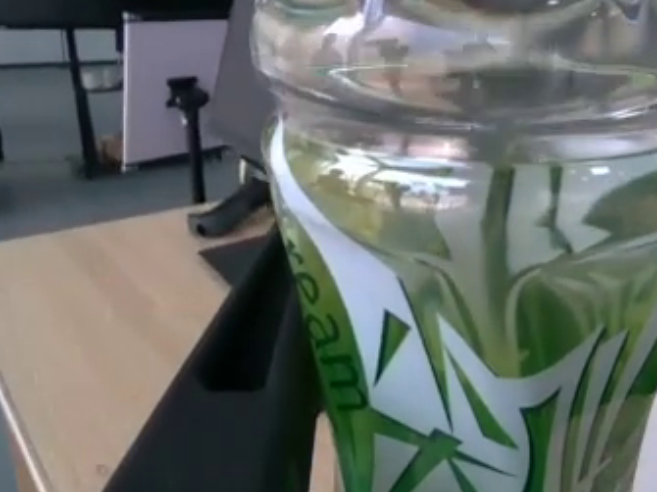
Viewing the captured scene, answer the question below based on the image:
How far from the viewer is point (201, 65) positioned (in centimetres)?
119.9

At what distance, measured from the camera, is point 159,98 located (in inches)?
46.77

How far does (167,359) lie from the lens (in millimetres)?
503

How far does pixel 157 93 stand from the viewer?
3.880 ft
